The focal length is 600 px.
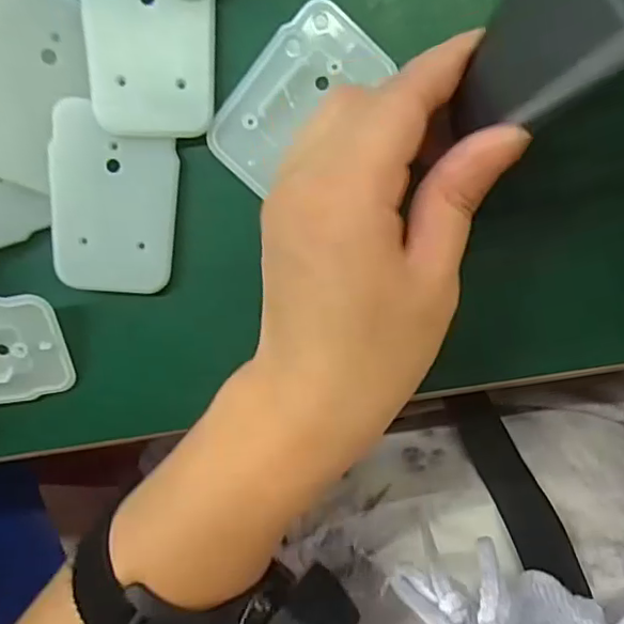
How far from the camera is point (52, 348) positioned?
243 millimetres

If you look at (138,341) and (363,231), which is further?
(138,341)

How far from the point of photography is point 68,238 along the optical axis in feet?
0.769

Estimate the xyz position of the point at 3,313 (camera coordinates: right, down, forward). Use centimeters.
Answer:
(-11.4, 0.1, 23.4)

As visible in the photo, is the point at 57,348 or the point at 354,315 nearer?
the point at 354,315

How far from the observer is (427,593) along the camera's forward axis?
20.4cm

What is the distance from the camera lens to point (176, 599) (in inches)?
7.64

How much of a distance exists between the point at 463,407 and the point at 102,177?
8.14 inches

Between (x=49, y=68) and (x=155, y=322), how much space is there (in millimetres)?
97

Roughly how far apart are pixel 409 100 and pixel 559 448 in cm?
20.8

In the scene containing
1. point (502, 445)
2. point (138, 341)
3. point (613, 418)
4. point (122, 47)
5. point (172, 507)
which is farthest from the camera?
point (613, 418)

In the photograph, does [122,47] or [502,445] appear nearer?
[122,47]

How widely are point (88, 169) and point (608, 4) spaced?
0.177m

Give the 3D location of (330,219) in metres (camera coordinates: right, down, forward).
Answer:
(0.005, -0.024, 0.160)

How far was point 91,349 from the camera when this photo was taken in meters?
0.248

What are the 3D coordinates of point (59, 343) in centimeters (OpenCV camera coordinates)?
(-9.8, 1.3, 24.3)

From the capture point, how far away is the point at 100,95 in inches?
8.88

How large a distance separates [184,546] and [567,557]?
0.162m

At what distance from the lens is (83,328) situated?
0.245m

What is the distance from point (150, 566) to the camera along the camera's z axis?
7.83 inches

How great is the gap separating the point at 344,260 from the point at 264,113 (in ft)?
0.308

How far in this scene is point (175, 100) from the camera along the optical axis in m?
0.229

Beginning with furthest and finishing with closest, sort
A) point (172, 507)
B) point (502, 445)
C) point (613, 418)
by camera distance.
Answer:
point (613, 418)
point (502, 445)
point (172, 507)
